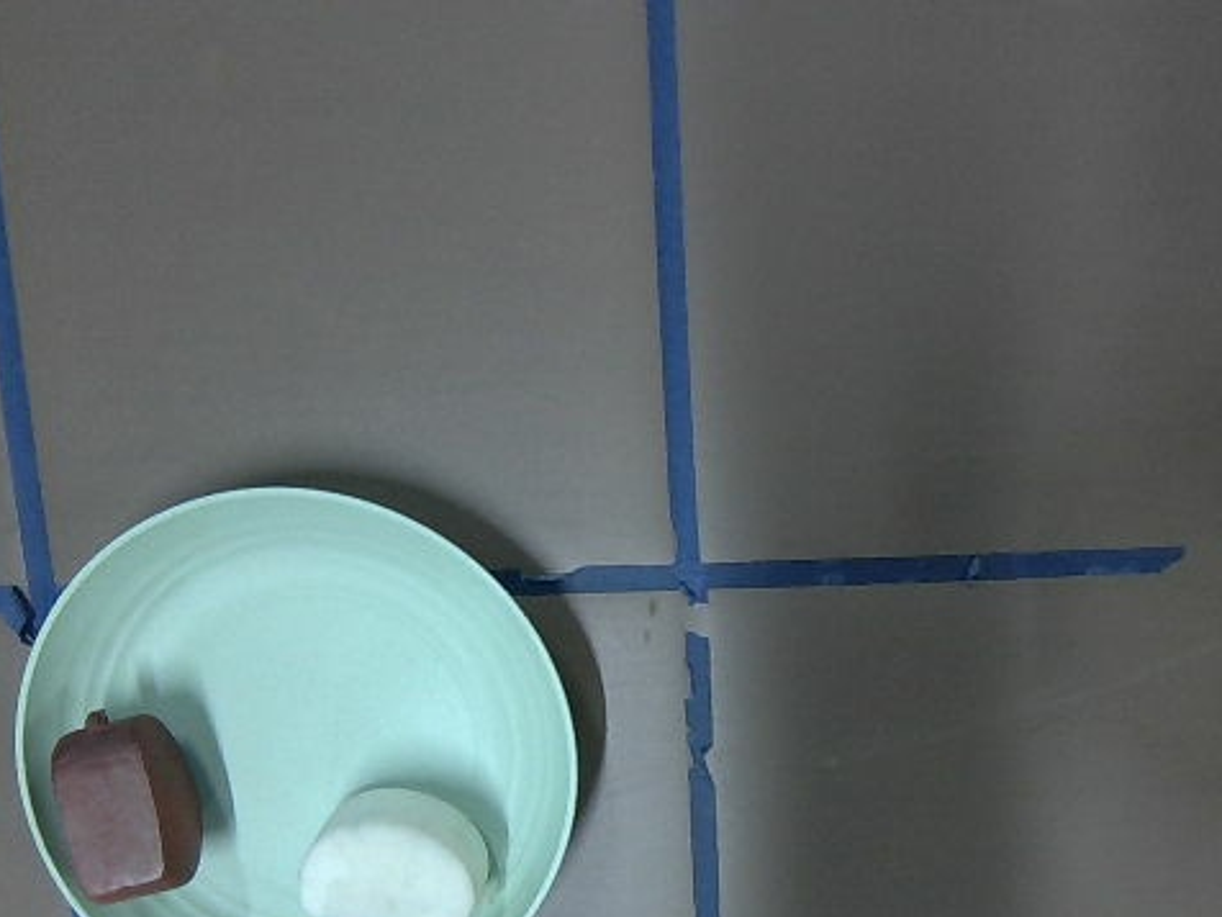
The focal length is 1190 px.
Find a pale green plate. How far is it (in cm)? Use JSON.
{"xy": [322, 653], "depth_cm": 44.4}
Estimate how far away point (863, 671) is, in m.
0.45
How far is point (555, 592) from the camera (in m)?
0.45
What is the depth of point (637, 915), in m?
0.47
